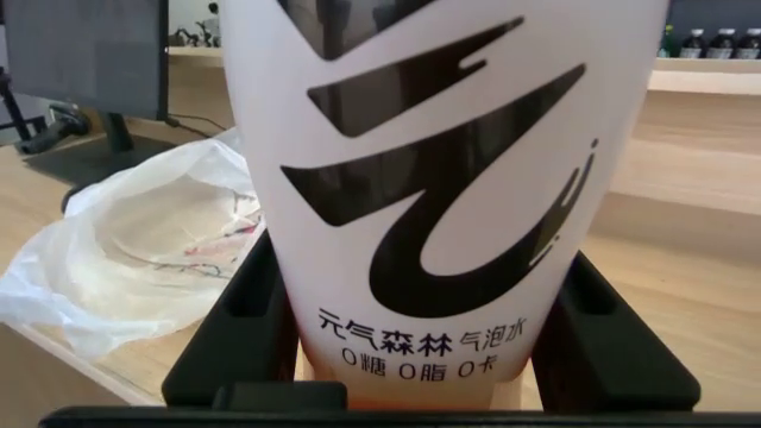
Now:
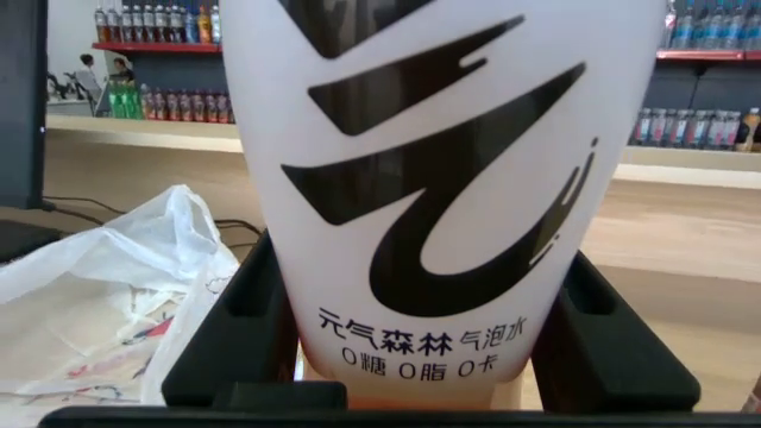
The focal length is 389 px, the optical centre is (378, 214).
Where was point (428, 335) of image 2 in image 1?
moved
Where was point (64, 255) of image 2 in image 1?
[183, 159]
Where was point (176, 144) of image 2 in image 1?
hidden
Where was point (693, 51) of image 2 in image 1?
out of view
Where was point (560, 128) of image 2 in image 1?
moved
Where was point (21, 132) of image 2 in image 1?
[151, 53]
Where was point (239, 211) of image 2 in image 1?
hidden
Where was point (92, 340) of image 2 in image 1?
[203, 231]
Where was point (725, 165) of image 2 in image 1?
out of view
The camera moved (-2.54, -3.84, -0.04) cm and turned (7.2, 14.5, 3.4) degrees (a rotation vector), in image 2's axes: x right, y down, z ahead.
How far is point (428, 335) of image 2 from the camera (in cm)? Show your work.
Same point in image 1: it moved, so can't triangulate
Depth: about 6.9 cm
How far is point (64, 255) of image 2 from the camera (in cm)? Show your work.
Same point in image 1: (183, 159)
Lens distortion: small
Without the rotation = (183, 159) rotated by (-7.2, -14.5, -3.4) degrees = (39, 220)
Parallax in y = 220 - 255 = -35 px
Pixels from centre = 220 - 214 = 6 px
Depth = (focal length * move down - pixels from centre * move ahead) / parallax = (389 * (-3.84) - 6 * (-0.04)) / (-35) = (-1493.76 - (-0.24)) / (-35) = -1493.52 / (-35) = 42.7 cm
